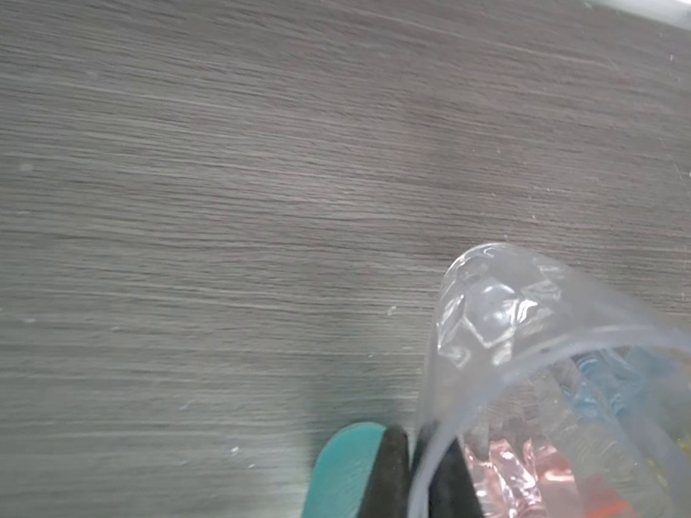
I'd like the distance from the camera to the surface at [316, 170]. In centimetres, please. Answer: Approx. 24.5 cm
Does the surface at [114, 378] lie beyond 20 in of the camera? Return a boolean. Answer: False
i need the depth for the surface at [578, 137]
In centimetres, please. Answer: Approx. 25.6 cm
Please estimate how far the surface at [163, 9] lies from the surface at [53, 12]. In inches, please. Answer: Approx. 2.0 in
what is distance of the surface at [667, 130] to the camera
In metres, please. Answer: Approx. 0.261 m
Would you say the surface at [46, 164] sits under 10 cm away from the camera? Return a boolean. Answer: False
